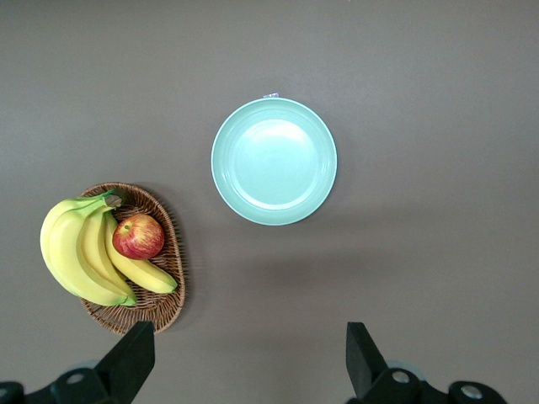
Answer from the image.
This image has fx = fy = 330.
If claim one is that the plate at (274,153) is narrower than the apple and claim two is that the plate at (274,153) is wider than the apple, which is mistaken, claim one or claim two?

claim one

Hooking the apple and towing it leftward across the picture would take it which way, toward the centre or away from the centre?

away from the centre

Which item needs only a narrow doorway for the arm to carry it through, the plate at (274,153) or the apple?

the apple

